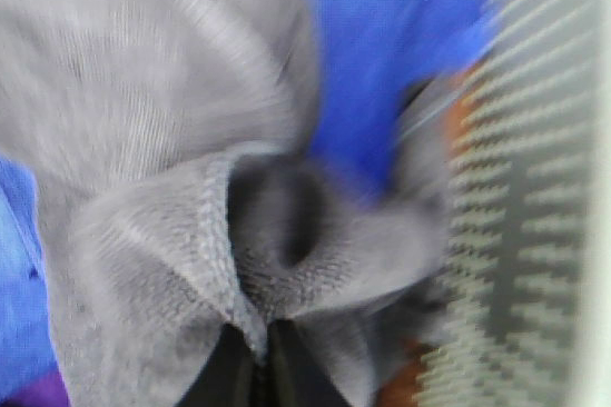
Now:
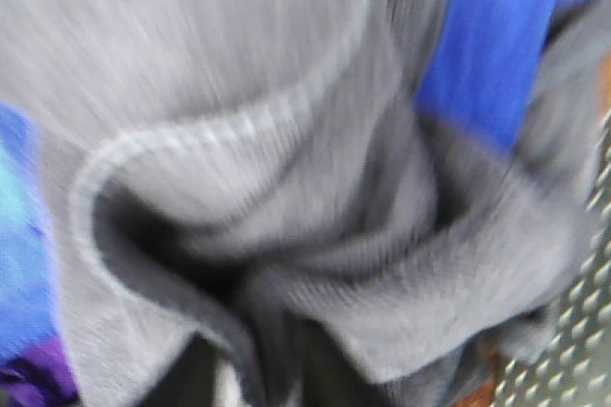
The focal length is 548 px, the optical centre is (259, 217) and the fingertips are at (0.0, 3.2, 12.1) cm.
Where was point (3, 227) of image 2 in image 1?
[1, 278]
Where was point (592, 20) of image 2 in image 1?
[437, 87]
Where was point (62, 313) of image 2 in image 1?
[55, 338]
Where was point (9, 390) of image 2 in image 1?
out of view
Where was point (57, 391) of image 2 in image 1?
out of view
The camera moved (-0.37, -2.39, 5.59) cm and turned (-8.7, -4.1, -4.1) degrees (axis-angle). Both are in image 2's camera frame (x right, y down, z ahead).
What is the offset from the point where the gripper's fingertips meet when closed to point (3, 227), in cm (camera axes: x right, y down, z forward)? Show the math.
Same point in image 1: (1, 278)
Lens distortion: small
With the camera's turn undone = (1, 278) rotated by (8.7, 4.1, 4.1) degrees = (47, 177)
Parallax in y = 177 - 227 = -50 px
Pixels from centre = 177 - 217 = -40 px
Depth = (focal length * move down - pixels from centre * move ahead) / parallax = (548 * (-2.39) - (-40) * 5.59) / (-50) = (-1309.72 - (-223.6)) / (-50) = -1086.12 / (-50) = 21.7 cm
Right of the camera = (x - centre x) * depth / focal length = (3 - 259) * 21.7 / 548 = -10.1 cm
Down from the camera = (y - centre y) * depth / focal length = (227 - 217) * 21.7 / 548 = 0.4 cm
Offset = (right, down, depth) - fingertips = (-10.1, 0.4, 21.7) - (0.0, 3.2, 12.1) = (-10.1, -2.8, 9.6) cm
If I closed now, would that point be between the fingertips? no
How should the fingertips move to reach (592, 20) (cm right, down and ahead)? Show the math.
Same point in image 1: (437, 87)
Lens distortion: small
With the camera's turn undone = (437, 87) rotated by (8.7, 4.1, 4.1) degrees = (504, 6)
Parallax in x = 504 - 592 = -88 px
Pixels from centre = 504 - 259 = 245 px
Depth = (focal length * move right - pixels from centre * move ahead) / parallax = (548 * (-0.37) - 245 * 5.59) / (-88) = (-202.76 - 1369.55) / (-88) = -1572.31 / (-88) = 17.9 cm
Right of the camera ≈ 10.8 cm
Down from the camera ≈ -6.3 cm
Offset = (right, down, depth) - fingertips = (10.8, -6.3, 17.9) - (0.0, 3.2, 12.1) = (10.8, -9.5, 5.8) cm
If I closed now, would that point be between the fingertips? no
